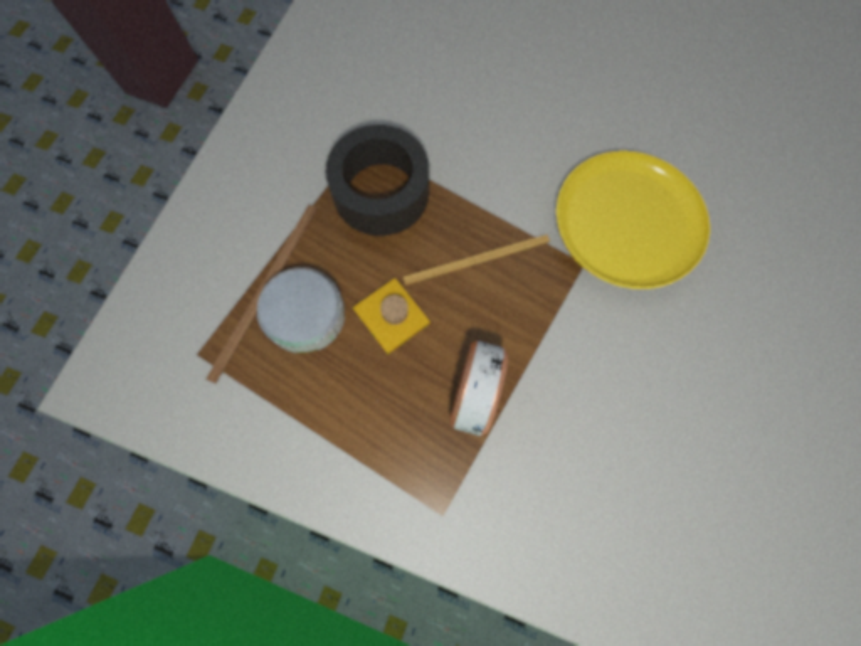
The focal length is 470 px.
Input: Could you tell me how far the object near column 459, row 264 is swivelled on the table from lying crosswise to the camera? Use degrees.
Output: 18
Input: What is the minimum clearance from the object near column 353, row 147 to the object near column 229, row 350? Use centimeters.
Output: 2.0
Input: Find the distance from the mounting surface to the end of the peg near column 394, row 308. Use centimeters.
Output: 1.4
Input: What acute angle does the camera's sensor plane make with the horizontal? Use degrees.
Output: 17
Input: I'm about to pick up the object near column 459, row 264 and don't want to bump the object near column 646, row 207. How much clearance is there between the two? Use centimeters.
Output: 1.3
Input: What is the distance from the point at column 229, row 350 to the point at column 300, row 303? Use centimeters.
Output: 9.4
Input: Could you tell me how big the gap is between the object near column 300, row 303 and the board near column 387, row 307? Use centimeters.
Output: 0.9
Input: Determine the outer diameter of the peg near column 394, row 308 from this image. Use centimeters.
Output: 2.8
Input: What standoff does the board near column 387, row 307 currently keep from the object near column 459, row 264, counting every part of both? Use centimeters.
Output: 0.6
